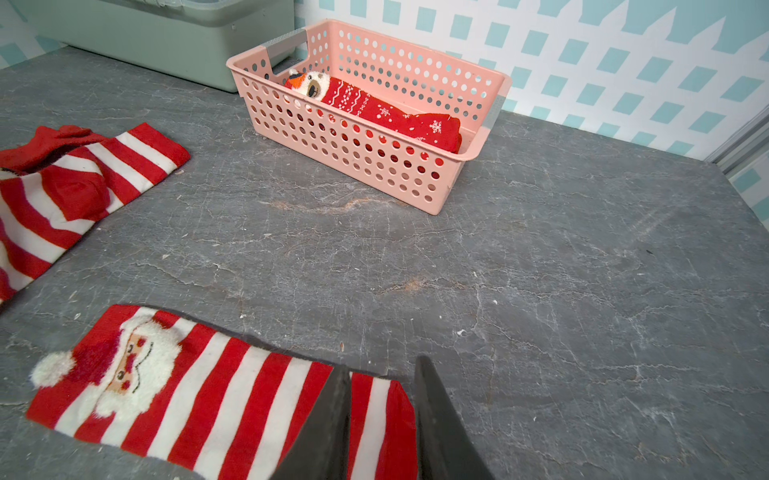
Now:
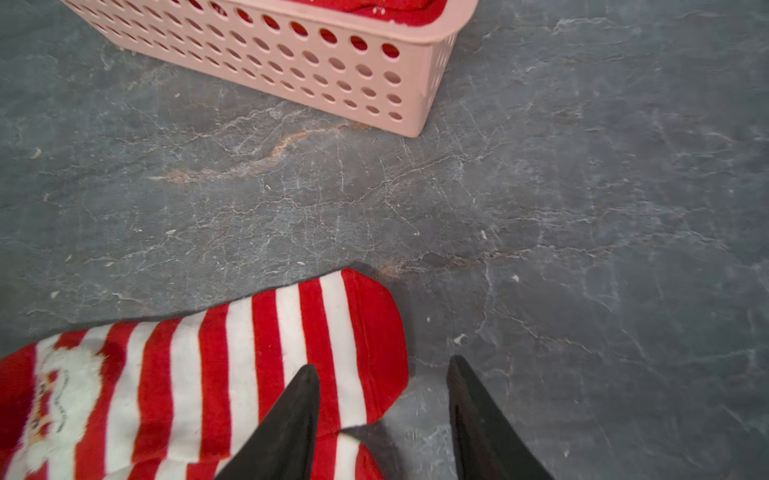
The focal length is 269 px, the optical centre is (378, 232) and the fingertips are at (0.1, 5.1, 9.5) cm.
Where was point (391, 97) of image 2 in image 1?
[430, 186]
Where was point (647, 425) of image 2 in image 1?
[583, 405]
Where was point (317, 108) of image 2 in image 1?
[377, 188]
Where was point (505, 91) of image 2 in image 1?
[485, 205]
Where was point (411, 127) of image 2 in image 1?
[434, 207]
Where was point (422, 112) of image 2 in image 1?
[444, 198]
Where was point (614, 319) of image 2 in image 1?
[556, 335]
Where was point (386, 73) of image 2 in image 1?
[432, 172]
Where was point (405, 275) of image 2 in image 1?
[425, 288]
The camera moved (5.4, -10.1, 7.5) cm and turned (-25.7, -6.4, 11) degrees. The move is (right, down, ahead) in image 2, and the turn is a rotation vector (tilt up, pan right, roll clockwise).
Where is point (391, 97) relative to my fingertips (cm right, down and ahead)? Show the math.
In image 1: (430, 186)
Lens distortion: small
Corrected for the turn = (430, 186) rotated by (25.7, 6.4, -11) degrees = (452, 21)
Disparity in y = 21 - 97 = -76 px
Pixels from centre = 21 - 232 = -211 px
Depth = (focal length · move down - pixels from centre · move ahead) / disparity = (269 · (-10.1) - (-211) · 7.5) / (-76) = (-2716.9 - (-1582.5)) / (-76) = -1134.4 / (-76) = 14.9 cm
Right of the camera ≈ 0.8 cm
Down from the camera ≈ -7.0 cm
From the fingertips = (right, down, depth) - fingertips = (0.8, -7.0, 14.9) - (0.1, 5.1, 9.5) = (0.7, -12.1, 5.4) cm
Is that point where the fingertips would close? no
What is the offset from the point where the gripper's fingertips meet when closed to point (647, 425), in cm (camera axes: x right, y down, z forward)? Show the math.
In image 1: (583, 405)
Lens distortion: small
Corrected for the turn = (583, 405) rotated by (25.7, 6.4, -11) degrees = (619, 234)
Disparity in y = 234 - 425 = -191 px
Pixels from centre = 234 - 232 = 2 px
Depth = (focal length · move down - pixels from centre · move ahead) / disparity = (269 · (-10.1) - 2 · 7.5) / (-191) = (-2716.9 - 15) / (-191) = -2731.9 / (-191) = 14.3 cm
Right of the camera ≈ 14.3 cm
Down from the camera ≈ 9.6 cm
From the fingertips = (right, down, depth) - fingertips = (14.3, 9.6, 14.3) - (0.1, 5.1, 9.5) = (14.2, 4.5, 4.8) cm
Is that point where the fingertips would close? no
